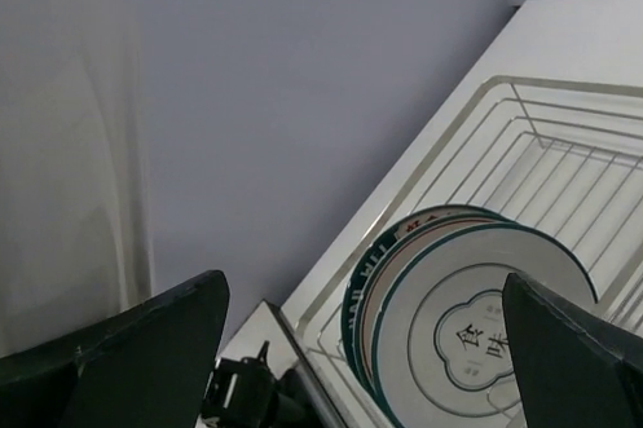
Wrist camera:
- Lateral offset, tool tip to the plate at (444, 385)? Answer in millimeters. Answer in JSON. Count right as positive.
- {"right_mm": 55}
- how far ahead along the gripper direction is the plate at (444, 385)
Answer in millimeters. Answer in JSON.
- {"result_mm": 78}
